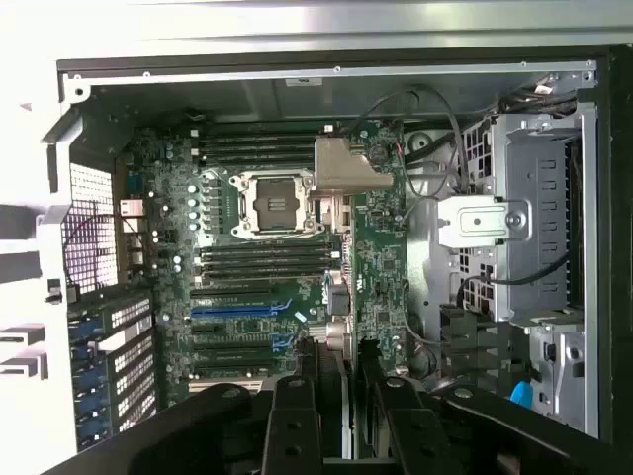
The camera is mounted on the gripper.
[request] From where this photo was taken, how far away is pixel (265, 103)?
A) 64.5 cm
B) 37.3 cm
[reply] B
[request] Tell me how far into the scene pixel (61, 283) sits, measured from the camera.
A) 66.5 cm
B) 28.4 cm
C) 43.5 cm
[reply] B
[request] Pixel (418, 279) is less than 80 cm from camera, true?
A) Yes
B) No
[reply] A
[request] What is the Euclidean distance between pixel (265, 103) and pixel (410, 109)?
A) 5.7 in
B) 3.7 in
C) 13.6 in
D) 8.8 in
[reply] A
